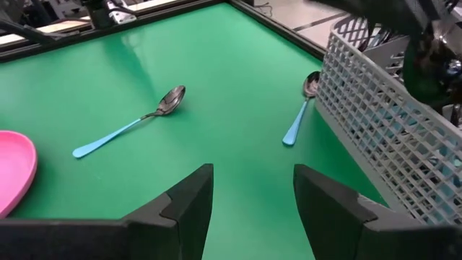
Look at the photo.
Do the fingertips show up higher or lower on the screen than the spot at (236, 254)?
Higher.
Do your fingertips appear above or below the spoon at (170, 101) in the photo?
Below.
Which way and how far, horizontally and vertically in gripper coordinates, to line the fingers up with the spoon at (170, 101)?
Left 11.5 centimeters, down 3.5 centimeters.
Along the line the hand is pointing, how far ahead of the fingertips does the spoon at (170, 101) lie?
29.0 centimeters.
